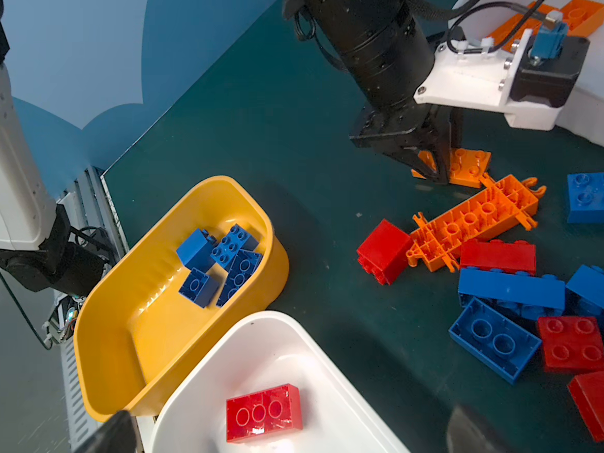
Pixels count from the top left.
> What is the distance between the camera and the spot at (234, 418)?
Approximately 300 millimeters
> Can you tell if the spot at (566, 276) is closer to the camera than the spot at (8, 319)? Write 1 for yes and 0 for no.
1
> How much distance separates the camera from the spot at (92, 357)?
Approximately 364 millimeters
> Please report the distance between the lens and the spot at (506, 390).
Approximately 254 millimeters
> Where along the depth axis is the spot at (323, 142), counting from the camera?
Approximately 453 millimeters
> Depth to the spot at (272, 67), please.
Approximately 595 millimeters
